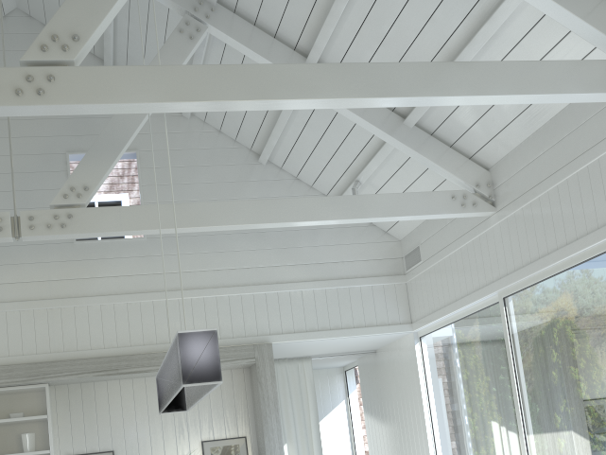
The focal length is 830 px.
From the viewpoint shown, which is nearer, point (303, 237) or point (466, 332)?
point (466, 332)

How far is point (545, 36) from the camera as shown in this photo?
230 inches

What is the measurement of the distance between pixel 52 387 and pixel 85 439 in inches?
25.7

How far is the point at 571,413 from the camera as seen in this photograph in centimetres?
634

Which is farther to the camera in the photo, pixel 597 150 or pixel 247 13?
pixel 247 13

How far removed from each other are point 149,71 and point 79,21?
44 cm

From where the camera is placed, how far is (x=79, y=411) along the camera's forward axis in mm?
8591

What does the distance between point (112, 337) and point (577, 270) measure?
470 centimetres

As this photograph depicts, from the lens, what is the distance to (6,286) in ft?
27.8

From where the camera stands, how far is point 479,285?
772 cm

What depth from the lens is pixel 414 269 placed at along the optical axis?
921cm

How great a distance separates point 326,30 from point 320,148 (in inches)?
78.8

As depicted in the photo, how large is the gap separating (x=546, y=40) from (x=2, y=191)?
5.64m

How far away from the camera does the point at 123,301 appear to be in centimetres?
868

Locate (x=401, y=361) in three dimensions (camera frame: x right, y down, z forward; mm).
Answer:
(1159, 1577, 9735)

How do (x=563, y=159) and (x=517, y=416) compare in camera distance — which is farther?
(x=517, y=416)

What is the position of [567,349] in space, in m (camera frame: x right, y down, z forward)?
(2.03, 0.93, 6.38)

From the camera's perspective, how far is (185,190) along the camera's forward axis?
9.20 meters

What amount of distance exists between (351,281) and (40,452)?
149 inches

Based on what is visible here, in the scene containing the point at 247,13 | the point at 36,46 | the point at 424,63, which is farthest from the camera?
the point at 247,13

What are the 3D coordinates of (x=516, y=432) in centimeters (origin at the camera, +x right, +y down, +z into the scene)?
(189, 180, 725)

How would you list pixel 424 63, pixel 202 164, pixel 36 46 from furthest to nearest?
1. pixel 202 164
2. pixel 424 63
3. pixel 36 46

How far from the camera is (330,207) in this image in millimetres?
7030
